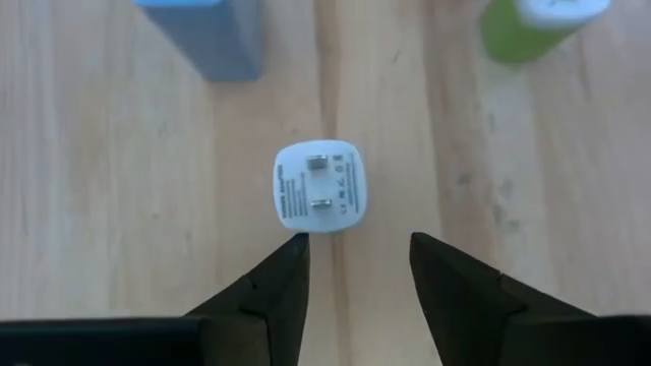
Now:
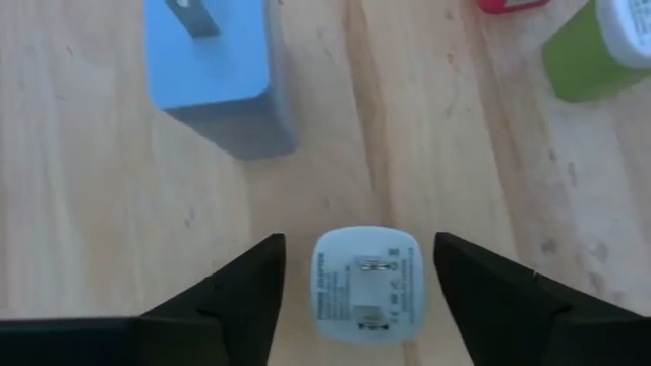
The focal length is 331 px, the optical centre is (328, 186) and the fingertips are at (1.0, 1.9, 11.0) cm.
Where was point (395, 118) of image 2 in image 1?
[347, 61]
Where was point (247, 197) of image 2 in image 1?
[213, 116]
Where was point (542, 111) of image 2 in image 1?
[474, 68]
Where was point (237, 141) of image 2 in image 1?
[205, 55]
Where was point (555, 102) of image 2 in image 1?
[487, 62]
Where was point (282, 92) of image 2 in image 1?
[244, 15]
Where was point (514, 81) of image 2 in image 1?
[454, 40]
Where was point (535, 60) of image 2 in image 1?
[474, 25]
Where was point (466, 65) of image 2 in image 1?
[414, 21]
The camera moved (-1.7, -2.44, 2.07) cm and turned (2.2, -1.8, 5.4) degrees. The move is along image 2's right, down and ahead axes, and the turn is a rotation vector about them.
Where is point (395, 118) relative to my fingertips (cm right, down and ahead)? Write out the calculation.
In image 1: (347, 61)
Lens distortion: small
With the camera's turn undone = (347, 61) rotated by (-2.2, 1.8, -5.4) degrees = (346, 73)
Shift in x = 346 - 395 = -49 px
Pixels from centre = 346 - 328 = 18 px
Depth = (focal length · move right - pixels from centre · move ahead) / shift = (331 · (-1.7) - 18 · 2.07) / (-49) = (-562.7 - 37.26) / (-49) = -599.96 / (-49) = 12.2 cm
Right of the camera = (x - centre x) · depth / focal length = (395 - 328) · 12.2 / 331 = 2.5 cm
Down from the camera = (y - centre y) · depth / focal length = (118 - 186) · 12.2 / 331 = -2.5 cm
From the fingertips = (right, down, depth) - fingertips = (2.5, -2.5, 12.2) - (1.0, 1.9, 11.0) = (1.5, -4.4, 1.2) cm
Between the fingers? no
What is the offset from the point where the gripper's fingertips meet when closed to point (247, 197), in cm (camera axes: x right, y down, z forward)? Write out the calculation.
In image 1: (213, 116)
Lens distortion: small
With the camera's turn undone = (213, 116) rotated by (-2.2, 1.8, -5.4) degrees = (220, 140)
Shift in y = 140 - 197 = -57 px
Pixels from centre = 140 - 186 = -46 px
Depth = (focal length · move down - pixels from centre · move ahead) / shift = (331 · (-2.44) - (-46) · 2.07) / (-57) = (-807.64 - (-95.22)) / (-57) = -712.42 / (-57) = 12.5 cm
Right of the camera = (x - centre x) · depth / focal length = (247 - 328) · 12.5 / 331 = -3.1 cm
Down from the camera = (y - centre y) · depth / focal length = (197 - 186) · 12.5 / 331 = 0.4 cm
From the fingertips = (right, down, depth) - fingertips = (-3.1, 0.4, 12.5) - (1.0, 1.9, 11.0) = (-4.1, -1.5, 1.5) cm
Between the fingers? no
